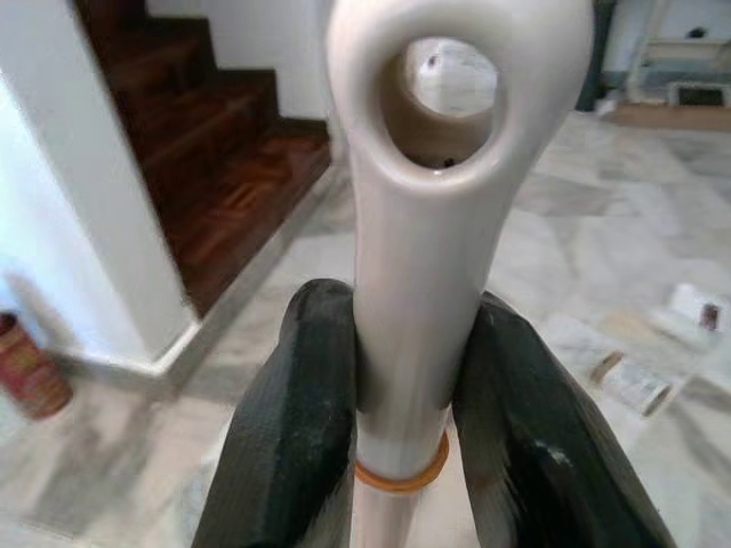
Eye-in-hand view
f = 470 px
- Find the depth of the point at 709,506. (Unit: millimetres) No need to be exact. Digits only.
= 790
- If I'm looking through this camera, how far away is the point at 392,404 in millimetres? No need to be exact. Digits only.
= 86
- Which is closer to where the photo was taken from, the point at 391,386 or the point at 147,424?
= point at 391,386
- Tell me how far it is between the point at 709,506 and the point at 392,404. (Unit: millimetres) No need to be exact. Digits only.
= 977
- Between the point at 391,386 and the point at 147,424, what's the distance in millimetres? No need to be exact. Digits only.
= 1029
- Please compare the point at 339,321 and the point at 680,386 and say which is nearer to the camera.
= point at 339,321
- I'd like the distance from the camera to the point at 406,323. (Unit: millimetres) No need to be exact. Digits only.
= 72
- What's the straight distance from the point at 680,386 over to the point at 406,323 in millimetres? No need to be exact. Digits only.
= 1111
